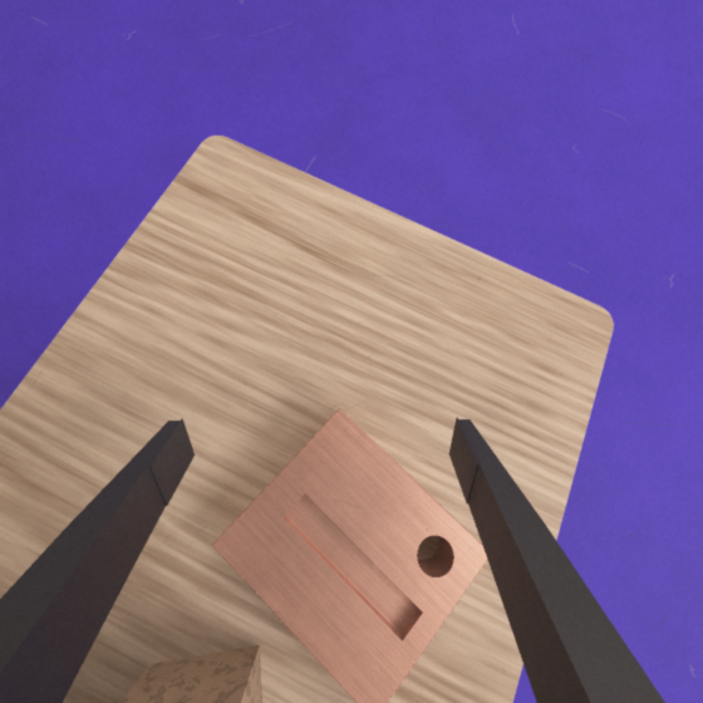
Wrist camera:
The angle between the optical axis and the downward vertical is 14 deg.
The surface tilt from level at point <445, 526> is 0 deg.
